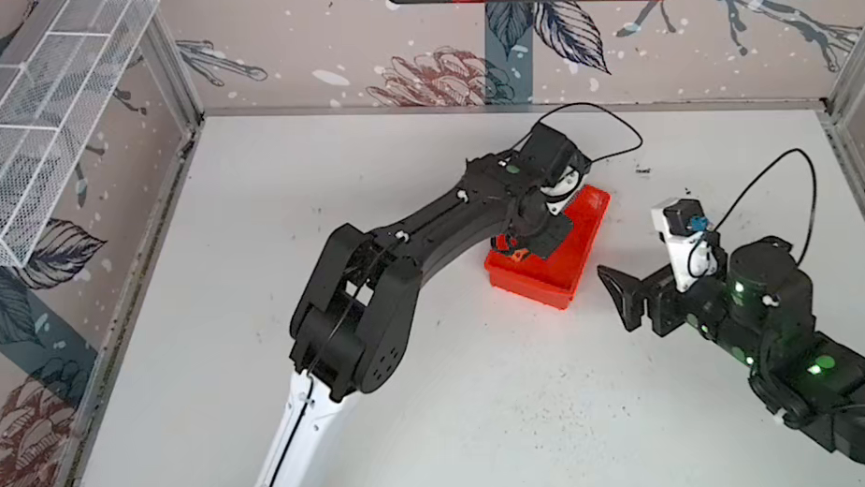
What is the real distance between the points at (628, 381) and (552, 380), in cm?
10.2
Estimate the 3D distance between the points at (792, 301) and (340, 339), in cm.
39.4
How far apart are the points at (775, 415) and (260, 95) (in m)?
0.997
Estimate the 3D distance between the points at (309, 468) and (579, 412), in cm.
39.0
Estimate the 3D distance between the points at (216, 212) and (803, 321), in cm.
86.8
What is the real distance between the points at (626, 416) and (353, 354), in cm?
45.3
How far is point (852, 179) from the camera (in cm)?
115.6
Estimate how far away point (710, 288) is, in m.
0.697
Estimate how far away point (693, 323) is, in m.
0.700
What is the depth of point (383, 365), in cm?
59.5
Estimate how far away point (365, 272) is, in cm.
63.1
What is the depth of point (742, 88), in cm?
125.7
